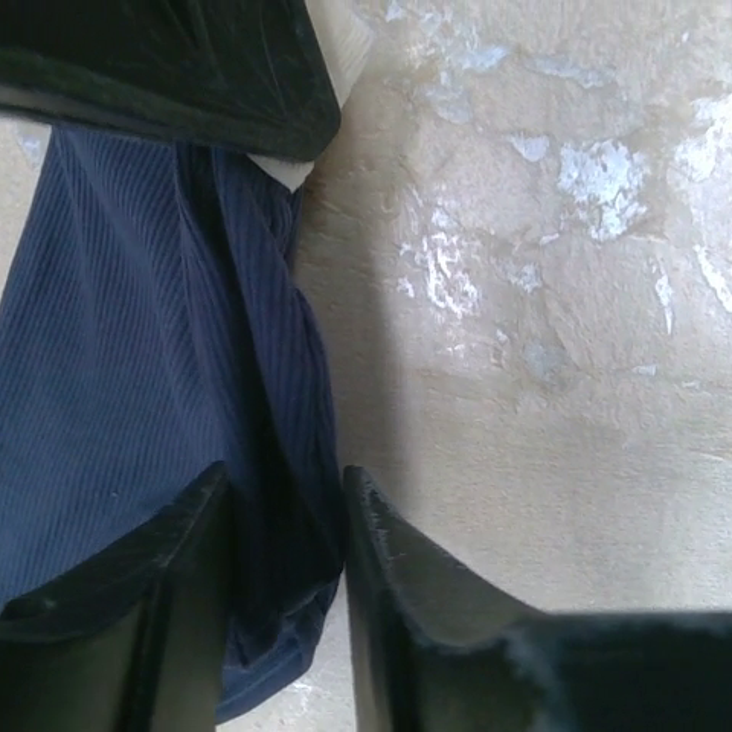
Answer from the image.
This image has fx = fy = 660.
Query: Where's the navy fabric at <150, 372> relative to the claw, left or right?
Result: left
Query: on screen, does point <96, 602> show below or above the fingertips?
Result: below
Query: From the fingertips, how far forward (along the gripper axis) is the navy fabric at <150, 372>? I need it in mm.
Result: ~44 mm
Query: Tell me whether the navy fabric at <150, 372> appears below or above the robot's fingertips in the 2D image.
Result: above
